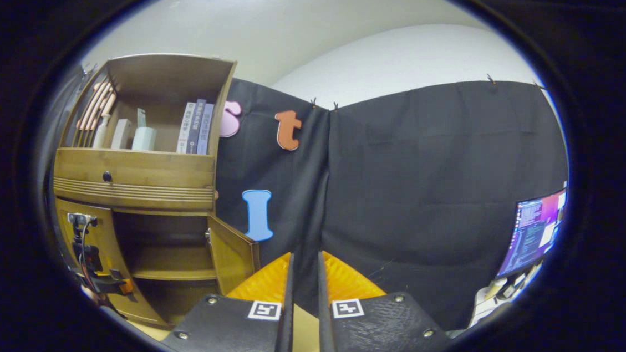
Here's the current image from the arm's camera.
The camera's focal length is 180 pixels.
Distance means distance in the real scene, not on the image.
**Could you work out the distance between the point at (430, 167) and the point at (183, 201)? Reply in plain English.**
~92.9 centimetres

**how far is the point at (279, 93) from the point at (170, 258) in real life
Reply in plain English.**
131.6 centimetres or so.

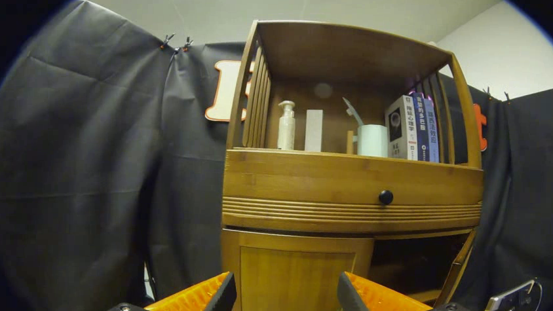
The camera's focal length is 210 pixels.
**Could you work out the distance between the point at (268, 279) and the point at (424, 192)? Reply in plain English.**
~33.8 centimetres

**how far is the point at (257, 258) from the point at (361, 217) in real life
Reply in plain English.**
19.6 centimetres or so.

